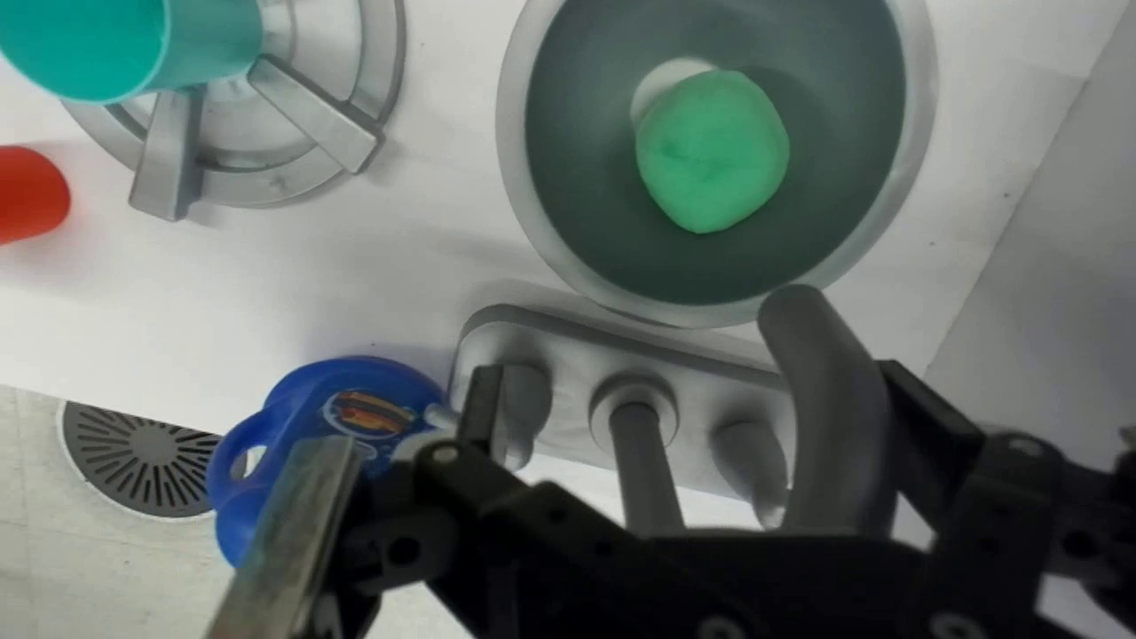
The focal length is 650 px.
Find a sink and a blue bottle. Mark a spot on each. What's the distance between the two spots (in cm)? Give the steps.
Sink: pixel (511, 143), depth ≈ 24.7 cm
Blue bottle: pixel (294, 412), depth ≈ 23.6 cm
Difference across the image ≈ 12.7 cm
Depth difference = 24.7 − 23.6 = 1.1 cm
Distance = √(difference across the image² + depth difference²) = √(12.7² + 1.1²) = 12.7 cm
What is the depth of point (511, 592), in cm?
9.8
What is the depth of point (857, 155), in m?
0.256
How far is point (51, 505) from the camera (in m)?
0.877
